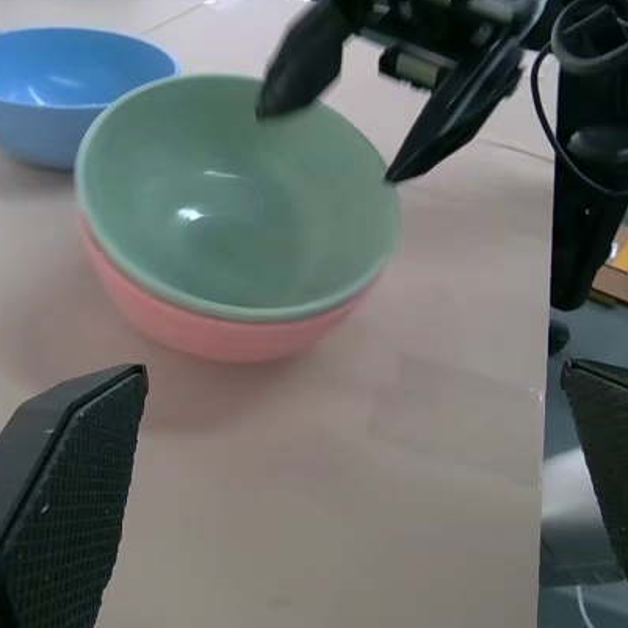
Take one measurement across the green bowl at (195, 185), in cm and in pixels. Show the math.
Real size ≈ 13.2 cm
Opposite edges: (80, 147), (392, 251)
Size in pixels = √((392 − 80)² + (251 − 147)²) = 329 px
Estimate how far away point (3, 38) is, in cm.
38.9
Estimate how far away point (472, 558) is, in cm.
22.2
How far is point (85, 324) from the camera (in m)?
0.278
